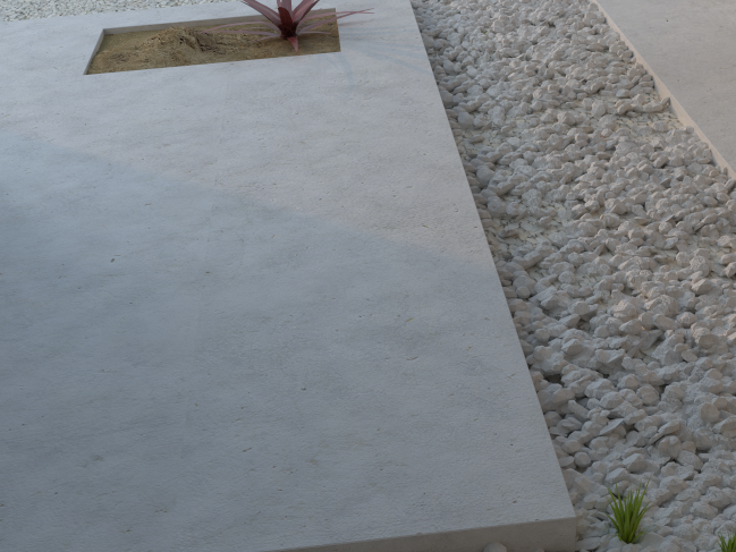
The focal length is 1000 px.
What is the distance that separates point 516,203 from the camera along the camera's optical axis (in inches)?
120

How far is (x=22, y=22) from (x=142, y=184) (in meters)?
1.90

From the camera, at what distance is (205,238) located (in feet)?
9.41

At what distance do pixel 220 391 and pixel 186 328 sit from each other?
0.94 ft

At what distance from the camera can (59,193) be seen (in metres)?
3.18

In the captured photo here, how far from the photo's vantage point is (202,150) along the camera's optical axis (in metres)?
3.37

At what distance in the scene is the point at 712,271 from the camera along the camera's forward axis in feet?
8.96

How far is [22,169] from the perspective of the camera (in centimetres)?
335

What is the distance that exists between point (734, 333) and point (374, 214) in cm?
106

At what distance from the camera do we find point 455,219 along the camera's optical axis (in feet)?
9.36

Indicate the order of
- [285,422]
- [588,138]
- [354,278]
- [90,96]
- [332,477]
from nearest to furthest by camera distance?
[332,477]
[285,422]
[354,278]
[588,138]
[90,96]

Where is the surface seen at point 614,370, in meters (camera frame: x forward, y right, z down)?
(2.36, 0.59, 0.22)

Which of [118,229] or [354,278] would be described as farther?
[118,229]

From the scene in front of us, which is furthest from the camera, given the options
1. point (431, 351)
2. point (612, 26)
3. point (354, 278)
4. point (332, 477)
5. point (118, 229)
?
point (612, 26)

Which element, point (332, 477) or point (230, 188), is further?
point (230, 188)

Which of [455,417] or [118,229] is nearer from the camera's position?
[455,417]

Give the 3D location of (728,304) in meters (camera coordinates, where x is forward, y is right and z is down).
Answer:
(2.57, 0.94, 0.07)

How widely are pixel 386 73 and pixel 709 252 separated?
1517 millimetres

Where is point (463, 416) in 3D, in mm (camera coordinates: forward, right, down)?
(2135, 205, 303)

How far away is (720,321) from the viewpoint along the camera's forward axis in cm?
248

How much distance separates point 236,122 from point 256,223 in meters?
0.74

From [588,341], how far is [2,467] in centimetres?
136

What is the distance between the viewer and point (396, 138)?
3331mm
